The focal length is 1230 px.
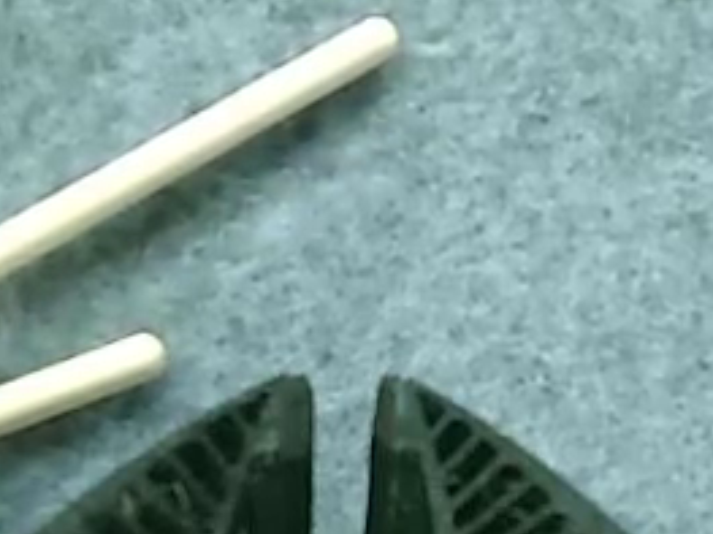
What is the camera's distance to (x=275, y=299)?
0.719 ft

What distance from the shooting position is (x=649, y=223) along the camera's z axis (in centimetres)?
22.3

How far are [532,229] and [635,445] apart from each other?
0.042 meters

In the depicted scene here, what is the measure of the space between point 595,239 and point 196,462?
11.9 cm

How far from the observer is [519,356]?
22.0 centimetres

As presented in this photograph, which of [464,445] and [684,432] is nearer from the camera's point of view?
[464,445]

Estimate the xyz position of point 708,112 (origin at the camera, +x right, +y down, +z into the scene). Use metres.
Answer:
(0.065, -0.028, 0.225)

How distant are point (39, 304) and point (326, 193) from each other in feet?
0.177

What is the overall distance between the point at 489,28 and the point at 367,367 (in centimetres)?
6.6

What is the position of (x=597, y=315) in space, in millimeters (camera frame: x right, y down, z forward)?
(43, 9, 221)

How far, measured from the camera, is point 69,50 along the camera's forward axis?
22.1cm

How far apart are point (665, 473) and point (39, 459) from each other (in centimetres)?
10.9

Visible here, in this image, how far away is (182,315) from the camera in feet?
0.715

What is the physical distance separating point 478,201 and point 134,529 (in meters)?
0.125

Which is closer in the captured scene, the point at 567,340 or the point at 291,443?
the point at 291,443

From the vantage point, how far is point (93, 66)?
0.724 feet

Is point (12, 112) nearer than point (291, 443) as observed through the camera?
No

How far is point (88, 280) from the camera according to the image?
8.56 inches

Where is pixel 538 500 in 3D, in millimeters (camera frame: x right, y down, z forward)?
(16, 21, 112)

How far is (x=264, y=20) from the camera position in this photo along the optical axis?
22.2 centimetres

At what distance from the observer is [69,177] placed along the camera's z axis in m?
0.219
